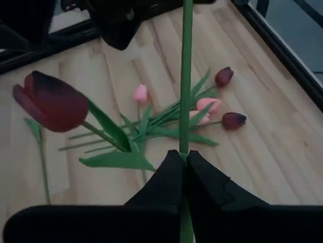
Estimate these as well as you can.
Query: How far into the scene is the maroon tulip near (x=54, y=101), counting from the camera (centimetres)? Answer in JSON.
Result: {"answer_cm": 13.8}
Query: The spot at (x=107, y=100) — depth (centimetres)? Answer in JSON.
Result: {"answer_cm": 52.6}
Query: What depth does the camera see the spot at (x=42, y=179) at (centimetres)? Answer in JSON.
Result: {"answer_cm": 46.1}
